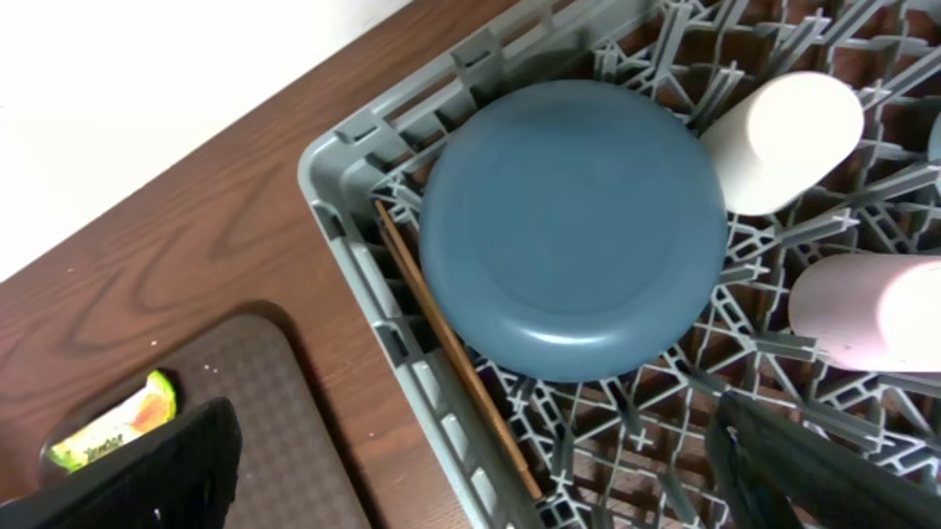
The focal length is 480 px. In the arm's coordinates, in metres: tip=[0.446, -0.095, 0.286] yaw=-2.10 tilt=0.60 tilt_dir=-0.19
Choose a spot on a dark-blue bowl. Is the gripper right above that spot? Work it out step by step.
Dark-blue bowl: at (574, 213)
Spot straight below the gripper: (541, 364)
Gap right in the image ≈ 0.021 m
Gap up in the image ≈ 0.087 m
Image right, in the arm's axes = (cos(yaw), sin(yaw)) = (cos(-2.10), sin(-2.10)) = (-0.505, -0.863)
Image up, in the arm's axes = (-sin(yaw), cos(yaw)) = (0.863, -0.505)
Move = gap right × image right + gap up × image up = 0.021 × (-0.505, -0.863) + 0.087 × (0.863, -0.505) = (0.064, -0.062) m
Goal = tip + move = (0.446, -0.095) + (0.064, -0.062) = (0.510, -0.157) m
Distance to move = √(0.064² + (-0.062)²) = 0.089 m
Lined up (within 0.02 m)? 0.089 ≥ 0.02, so no
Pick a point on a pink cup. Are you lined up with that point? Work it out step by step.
Pink cup: at (863, 306)
Spot straight below the gripper: (541, 364)
Gap right in the image ≈ 0.170 m
Gap up in the image ≈ 0.034 m
Image right, in the arm's axes = (cos(yaw), sin(yaw)) = (cos(-2.10), sin(-2.10)) = (-0.505, -0.863)
Image up, in the arm's axes = (-sin(yaw), cos(yaw)) = (0.863, -0.505)
Move = gap right × image right + gap up × image up = 0.170 × (-0.505, -0.863) + 0.034 × (0.863, -0.505) = (-0.057, -0.164) m
Goal = tip + move = (0.446, -0.095) + (-0.057, -0.164) = (0.389, -0.259) m
Distance to move = √((-0.057)² + (-0.164)²) = 0.174 m
Lined up (within 0.02 m)? 0.174 ≥ 0.02, so no
